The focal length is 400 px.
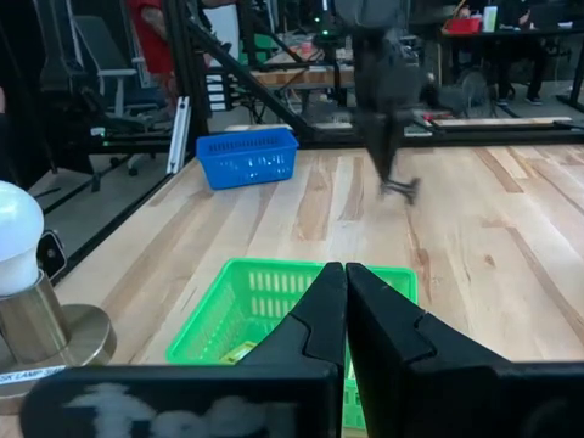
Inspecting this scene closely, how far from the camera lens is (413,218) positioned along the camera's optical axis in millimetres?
489

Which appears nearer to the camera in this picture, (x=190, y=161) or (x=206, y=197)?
(x=206, y=197)

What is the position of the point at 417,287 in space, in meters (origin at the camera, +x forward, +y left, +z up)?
(0.371, -0.121, -0.066)

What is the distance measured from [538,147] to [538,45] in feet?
11.327

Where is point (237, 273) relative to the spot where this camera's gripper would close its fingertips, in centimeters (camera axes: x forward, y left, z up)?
(22.7, 6.2, -2.7)

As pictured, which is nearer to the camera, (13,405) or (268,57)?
(13,405)

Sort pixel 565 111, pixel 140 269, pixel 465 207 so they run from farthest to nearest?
pixel 565 111, pixel 465 207, pixel 140 269

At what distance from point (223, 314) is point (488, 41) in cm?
385.0

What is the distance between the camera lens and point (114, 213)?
0.573 m

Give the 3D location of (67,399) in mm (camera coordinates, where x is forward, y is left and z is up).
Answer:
(34, 19, -15)

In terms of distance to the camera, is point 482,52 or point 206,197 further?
point 482,52

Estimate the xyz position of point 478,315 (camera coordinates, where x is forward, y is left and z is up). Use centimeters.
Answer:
(33.2, -16.2, -8.4)

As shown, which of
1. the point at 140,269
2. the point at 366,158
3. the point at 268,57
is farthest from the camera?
the point at 268,57

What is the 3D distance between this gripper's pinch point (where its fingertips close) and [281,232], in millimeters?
377

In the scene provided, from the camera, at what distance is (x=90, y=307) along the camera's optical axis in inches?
13.98

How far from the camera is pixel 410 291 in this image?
11.29 inches

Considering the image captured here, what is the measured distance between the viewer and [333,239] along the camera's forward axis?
18.18 inches

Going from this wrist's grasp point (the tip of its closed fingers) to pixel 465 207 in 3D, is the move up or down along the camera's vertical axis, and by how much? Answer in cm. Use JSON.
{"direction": "up", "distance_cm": 3.4}

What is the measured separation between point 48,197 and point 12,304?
10.145ft

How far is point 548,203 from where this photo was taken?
0.491m

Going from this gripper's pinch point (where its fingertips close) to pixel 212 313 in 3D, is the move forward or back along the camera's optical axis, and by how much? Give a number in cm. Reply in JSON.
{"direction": "forward", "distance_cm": 19.1}

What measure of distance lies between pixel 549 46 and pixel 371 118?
12.807ft

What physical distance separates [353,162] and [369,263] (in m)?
0.298

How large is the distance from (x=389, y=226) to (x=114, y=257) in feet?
1.069

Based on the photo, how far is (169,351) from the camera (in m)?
0.256

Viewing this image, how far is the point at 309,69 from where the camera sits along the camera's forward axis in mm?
1616

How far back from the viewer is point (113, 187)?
9.734 feet
